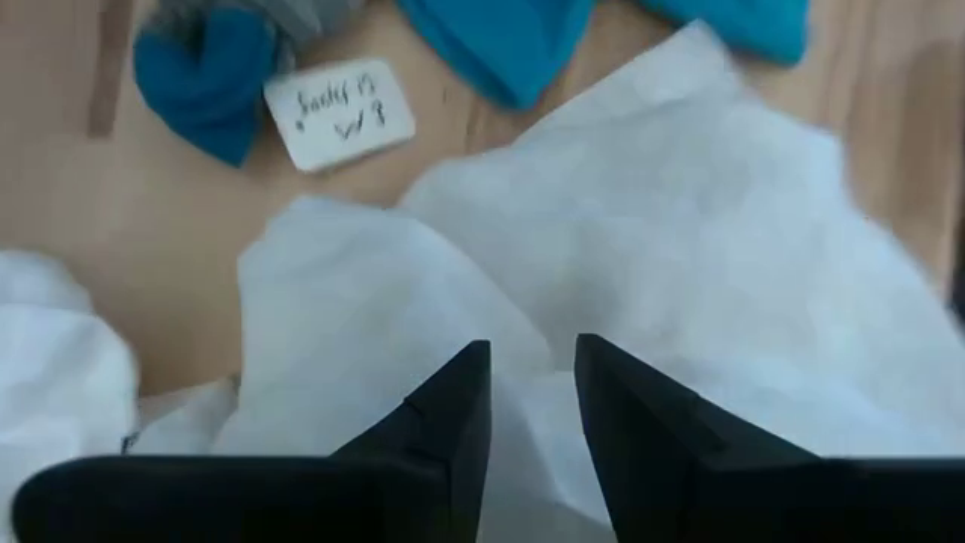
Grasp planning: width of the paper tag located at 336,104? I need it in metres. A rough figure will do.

Around 0.05 m.

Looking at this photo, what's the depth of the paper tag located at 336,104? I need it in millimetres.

Around 199 mm.

